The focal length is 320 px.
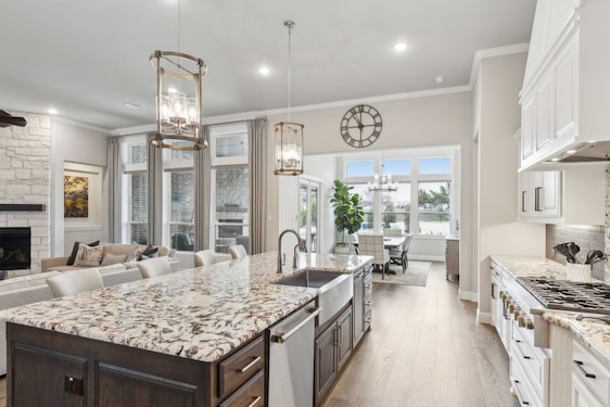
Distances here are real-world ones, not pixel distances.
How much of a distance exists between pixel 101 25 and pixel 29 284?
2.69 meters

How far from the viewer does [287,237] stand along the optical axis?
666 cm

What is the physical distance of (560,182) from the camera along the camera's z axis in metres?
2.55

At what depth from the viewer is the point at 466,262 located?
494 centimetres

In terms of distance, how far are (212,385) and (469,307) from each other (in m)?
4.36

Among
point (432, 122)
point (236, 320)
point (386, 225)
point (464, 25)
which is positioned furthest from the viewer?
point (386, 225)

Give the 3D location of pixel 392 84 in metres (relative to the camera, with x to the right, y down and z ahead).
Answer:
(1.36, -1.84, 4.96)

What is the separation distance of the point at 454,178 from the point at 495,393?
7.41m

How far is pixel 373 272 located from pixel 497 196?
3.78 m

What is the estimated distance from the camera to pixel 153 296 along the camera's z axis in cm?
192

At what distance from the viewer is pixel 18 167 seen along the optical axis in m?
6.59

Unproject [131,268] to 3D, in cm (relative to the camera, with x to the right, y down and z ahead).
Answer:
(-209, 79, 402)

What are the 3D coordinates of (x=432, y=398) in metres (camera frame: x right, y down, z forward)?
(0.97, 1.49, 2.39)

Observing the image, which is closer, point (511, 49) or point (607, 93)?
point (607, 93)

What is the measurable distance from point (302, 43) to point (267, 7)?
76 centimetres

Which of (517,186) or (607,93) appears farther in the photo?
(517,186)

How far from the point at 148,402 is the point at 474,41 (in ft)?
14.6

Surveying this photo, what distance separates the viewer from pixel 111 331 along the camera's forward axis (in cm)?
135

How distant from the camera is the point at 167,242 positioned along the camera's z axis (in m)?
7.64

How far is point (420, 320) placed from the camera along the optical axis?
4.05m

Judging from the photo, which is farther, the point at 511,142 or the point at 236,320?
the point at 511,142

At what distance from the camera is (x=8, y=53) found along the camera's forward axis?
4295mm

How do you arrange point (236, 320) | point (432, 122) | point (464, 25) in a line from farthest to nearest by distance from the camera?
point (432, 122) > point (464, 25) > point (236, 320)
